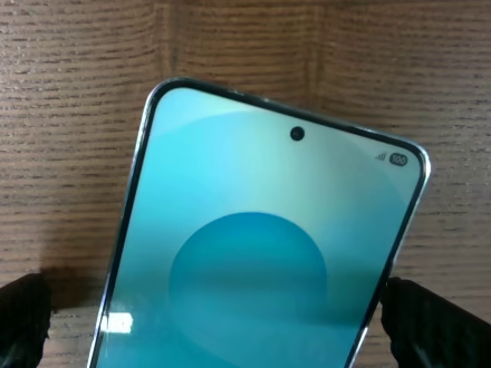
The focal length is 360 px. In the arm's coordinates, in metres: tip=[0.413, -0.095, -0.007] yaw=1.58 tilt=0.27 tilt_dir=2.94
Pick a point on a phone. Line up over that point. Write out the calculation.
Phone: at (275, 190)
Spot straight below the gripper: (218, 290)
Error right in the picture ≈ 0.014 m
Error up in the picture ≈ 0.028 m
Picture right, in the arm's axes = (cos(yaw), sin(yaw)) = (cos(1.58), sin(1.58)) = (-0.009, 1.000)
Picture up, in the arm's axes = (-sin(yaw), cos(yaw)) = (-1.000, -0.009)
Move = error right × picture right + error up × picture up = 0.014 × (-0.009, 1.000) + 0.028 × (-1.000, -0.009) = (-0.028, 0.014) m
Target = tip + move = (0.413, -0.095) + (-0.028, 0.014) = (0.385, -0.081) m
Distance to move = √((-0.028)² + 0.014²) = 0.031 m
Lined up before the move (within 0.02 m)? 0.031 ≥ 0.02, so no
